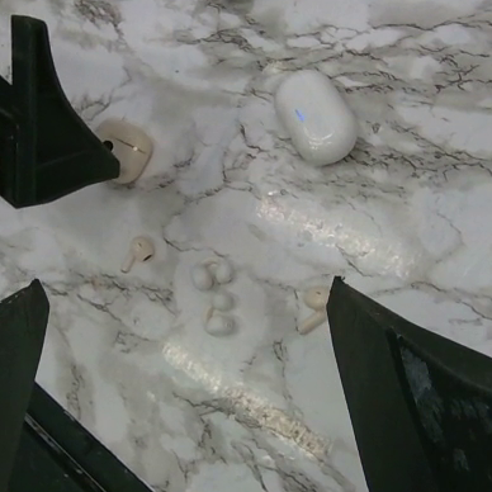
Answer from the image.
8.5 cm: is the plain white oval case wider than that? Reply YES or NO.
NO
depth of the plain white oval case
~31 cm
